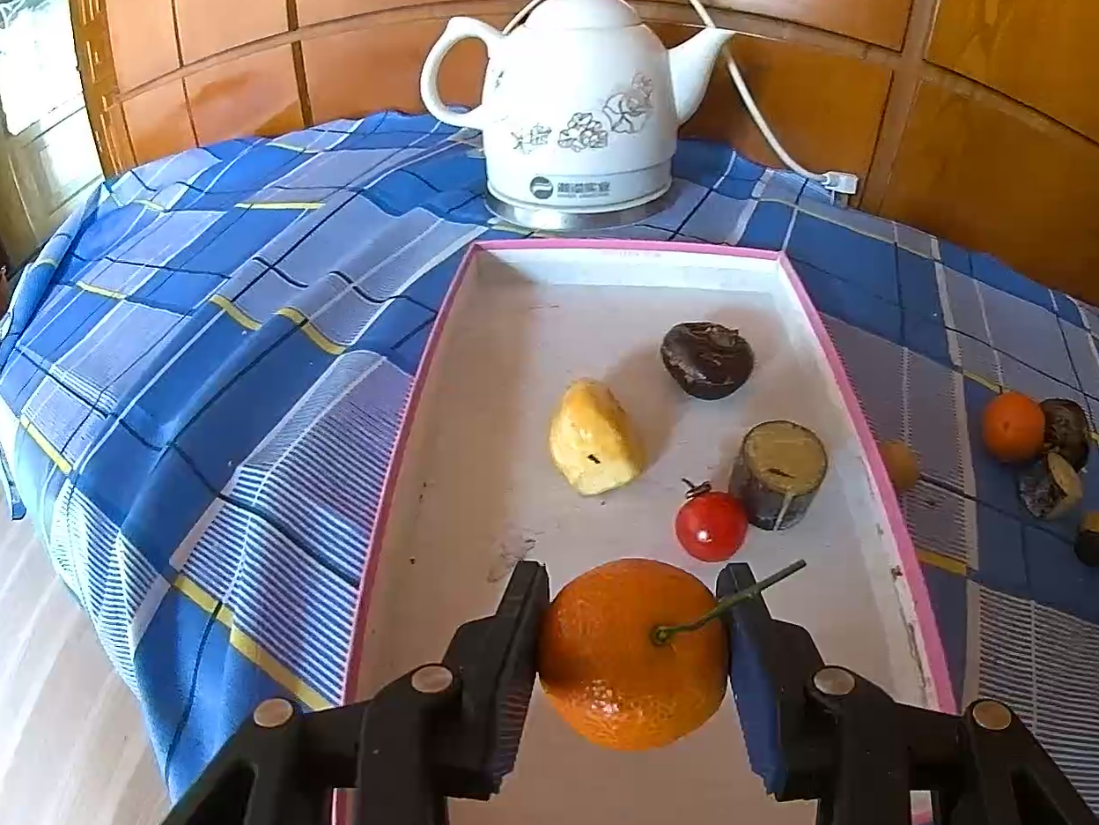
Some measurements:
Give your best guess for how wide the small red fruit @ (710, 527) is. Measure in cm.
Somewhere near 2.6 cm.
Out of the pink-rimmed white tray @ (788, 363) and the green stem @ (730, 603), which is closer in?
That would be the green stem.
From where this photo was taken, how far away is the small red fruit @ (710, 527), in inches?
7.3 in, roughly.
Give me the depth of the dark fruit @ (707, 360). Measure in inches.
Roughly 9.6 in from the viewpoint.
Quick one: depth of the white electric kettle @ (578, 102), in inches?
I'd say 12.0 in.
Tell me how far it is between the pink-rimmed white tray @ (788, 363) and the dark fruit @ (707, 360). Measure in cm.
Somewhere around 5.9 cm.
